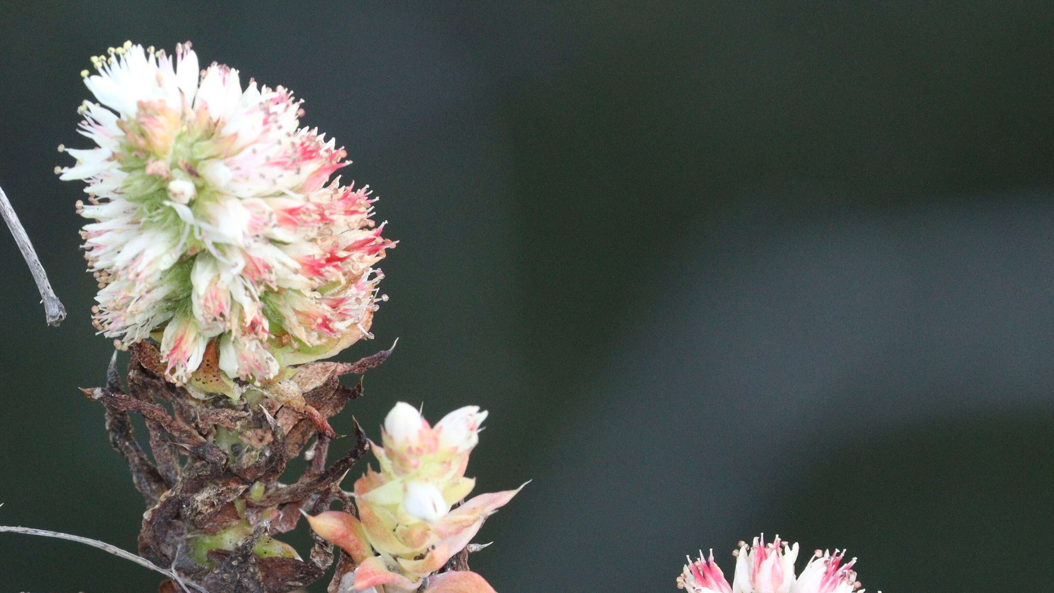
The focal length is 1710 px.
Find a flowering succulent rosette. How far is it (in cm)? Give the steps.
Location: (220, 221)
Edge pixels: (104, 58), (317, 357)
Apparent size = sqrt((317 - 104)^2 + (357 - 58)^2) = 367 px
Actual size: about 4.1 cm
Depth = focal length * actual size / apparent size = 1710 * 4.1 / 367 = 19.1 cm
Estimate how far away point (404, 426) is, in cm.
18.4
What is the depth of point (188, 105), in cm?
18.8
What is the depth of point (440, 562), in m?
0.19
